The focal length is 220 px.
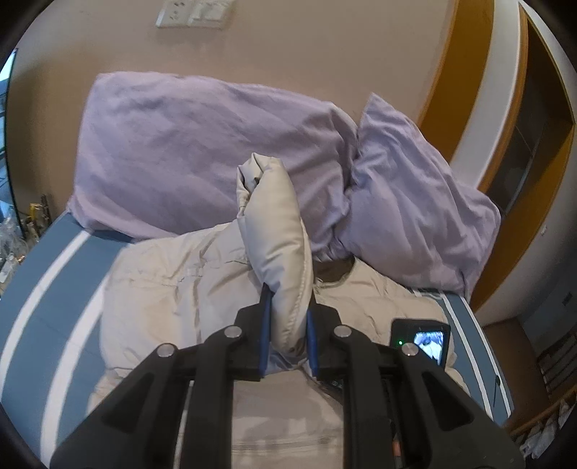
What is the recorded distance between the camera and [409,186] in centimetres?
41.4

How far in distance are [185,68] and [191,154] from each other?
9.65 inches

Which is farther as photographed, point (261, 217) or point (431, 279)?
point (431, 279)

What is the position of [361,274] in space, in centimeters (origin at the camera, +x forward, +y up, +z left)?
(44.7, -8.2, -15.8)

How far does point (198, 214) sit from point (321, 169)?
0.815 ft

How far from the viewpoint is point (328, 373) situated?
0.216 ft

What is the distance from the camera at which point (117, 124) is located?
28.5 cm

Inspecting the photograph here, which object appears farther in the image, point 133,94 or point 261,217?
point 133,94

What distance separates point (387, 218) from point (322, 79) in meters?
0.330

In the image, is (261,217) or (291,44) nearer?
(261,217)

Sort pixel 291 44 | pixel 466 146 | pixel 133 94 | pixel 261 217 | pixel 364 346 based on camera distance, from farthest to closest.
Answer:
pixel 466 146 → pixel 291 44 → pixel 133 94 → pixel 261 217 → pixel 364 346

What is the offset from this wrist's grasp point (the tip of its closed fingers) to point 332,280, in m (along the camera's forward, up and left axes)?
(0.293, -0.054, -0.089)

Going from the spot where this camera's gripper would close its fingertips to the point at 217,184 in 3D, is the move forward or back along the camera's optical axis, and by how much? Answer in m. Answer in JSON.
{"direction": "forward", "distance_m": 0.219}

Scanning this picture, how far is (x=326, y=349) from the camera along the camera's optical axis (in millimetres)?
73

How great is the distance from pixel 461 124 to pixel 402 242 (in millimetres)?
409

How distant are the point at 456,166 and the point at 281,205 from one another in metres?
0.676

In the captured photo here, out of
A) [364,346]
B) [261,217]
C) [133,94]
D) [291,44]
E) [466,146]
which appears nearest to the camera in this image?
[364,346]

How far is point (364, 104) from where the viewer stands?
420 mm

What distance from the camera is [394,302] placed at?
0.387 m

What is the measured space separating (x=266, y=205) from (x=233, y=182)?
0.261 metres

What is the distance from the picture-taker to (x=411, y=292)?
499 millimetres

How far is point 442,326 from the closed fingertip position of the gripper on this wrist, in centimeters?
20.6

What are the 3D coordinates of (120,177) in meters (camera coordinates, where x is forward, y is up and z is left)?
(0.308, 0.106, 0.303)

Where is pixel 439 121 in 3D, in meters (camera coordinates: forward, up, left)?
(0.421, 0.297, -0.399)

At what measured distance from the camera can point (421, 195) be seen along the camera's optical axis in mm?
409

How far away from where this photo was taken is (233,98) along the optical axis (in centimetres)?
31.7

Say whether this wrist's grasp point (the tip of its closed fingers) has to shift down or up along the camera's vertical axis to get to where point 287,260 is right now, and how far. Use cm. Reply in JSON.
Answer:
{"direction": "up", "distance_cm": 2.3}
